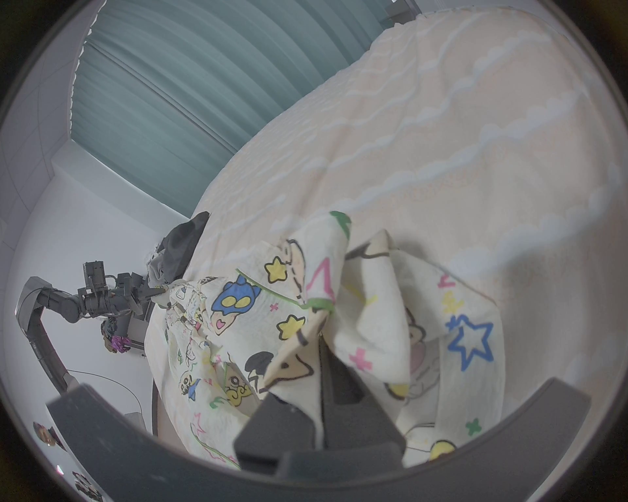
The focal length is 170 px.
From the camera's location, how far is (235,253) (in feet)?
0.792

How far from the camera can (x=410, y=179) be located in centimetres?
11.6

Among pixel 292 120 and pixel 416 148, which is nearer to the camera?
pixel 416 148

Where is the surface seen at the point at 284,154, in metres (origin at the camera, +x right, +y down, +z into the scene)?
(-0.063, -0.212, 0.337)

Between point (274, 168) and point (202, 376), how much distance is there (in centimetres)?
35.9

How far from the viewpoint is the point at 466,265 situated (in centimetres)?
7.0

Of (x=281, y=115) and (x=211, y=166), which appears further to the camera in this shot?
(x=211, y=166)

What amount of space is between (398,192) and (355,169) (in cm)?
6.0

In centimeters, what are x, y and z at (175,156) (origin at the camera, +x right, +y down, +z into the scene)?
(-151.6, -104.1, 138.2)

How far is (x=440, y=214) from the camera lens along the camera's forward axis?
91 millimetres

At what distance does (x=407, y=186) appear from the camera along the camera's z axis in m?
0.116

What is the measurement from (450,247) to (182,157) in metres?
2.256

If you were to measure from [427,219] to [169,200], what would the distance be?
117.17 inches

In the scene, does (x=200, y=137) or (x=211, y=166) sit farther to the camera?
(x=211, y=166)

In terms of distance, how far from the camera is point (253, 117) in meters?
1.140

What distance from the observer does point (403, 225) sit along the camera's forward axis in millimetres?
106

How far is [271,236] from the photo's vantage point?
7.61 inches

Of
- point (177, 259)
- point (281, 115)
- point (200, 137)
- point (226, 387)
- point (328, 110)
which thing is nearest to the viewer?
point (226, 387)

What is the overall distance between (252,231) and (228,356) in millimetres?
161

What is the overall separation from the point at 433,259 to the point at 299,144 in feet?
1.097

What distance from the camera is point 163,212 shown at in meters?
1.972

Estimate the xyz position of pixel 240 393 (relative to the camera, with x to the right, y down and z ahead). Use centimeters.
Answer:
(-6.7, 13.1, 11.9)

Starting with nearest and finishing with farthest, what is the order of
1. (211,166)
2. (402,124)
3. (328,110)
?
(402,124) < (328,110) < (211,166)
